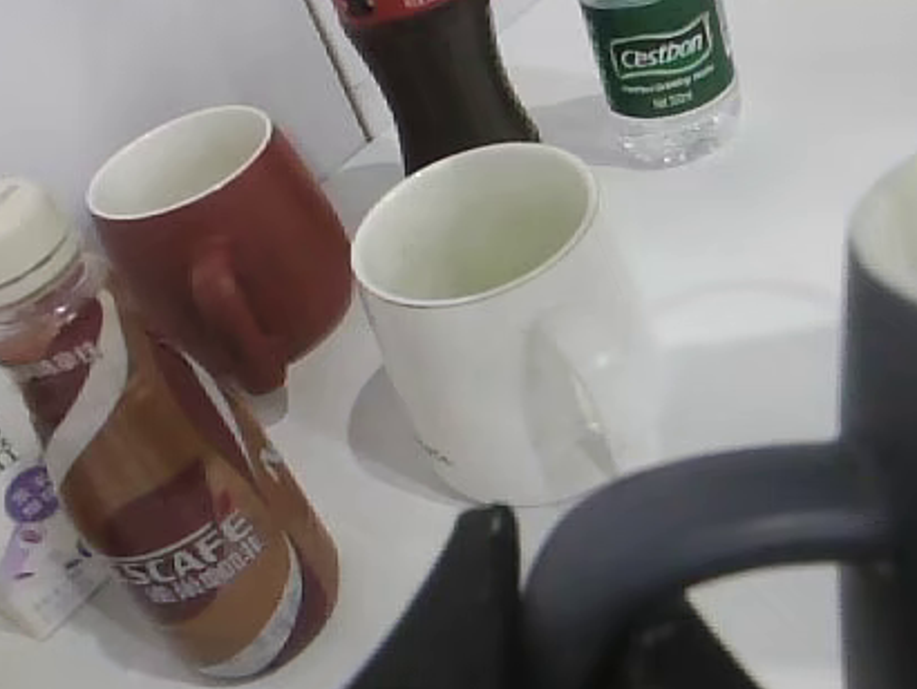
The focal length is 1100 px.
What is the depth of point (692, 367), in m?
0.388
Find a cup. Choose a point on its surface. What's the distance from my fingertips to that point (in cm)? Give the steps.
Where the fingertips would meet: at (542, 585), depth ≈ 12.0 cm
Cup: at (220, 231), depth ≈ 41.4 cm
Forward = object depth − fingertip depth = 41.4 − 12.0 = 29.4 cm
Right of the fingertips ≈ -11.6 cm
Down from the fingertips ≈ -5.6 cm
Total distance = √(forward² + right² + down²) = √(29.4² + (-11.6)² + (-5.6)²) = 32.1 cm
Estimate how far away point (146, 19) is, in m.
0.490
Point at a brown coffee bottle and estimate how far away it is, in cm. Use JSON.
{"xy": [175, 488], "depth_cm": 29.5}
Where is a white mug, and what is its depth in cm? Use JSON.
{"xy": [499, 294], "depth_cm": 31.3}
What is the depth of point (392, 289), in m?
0.356
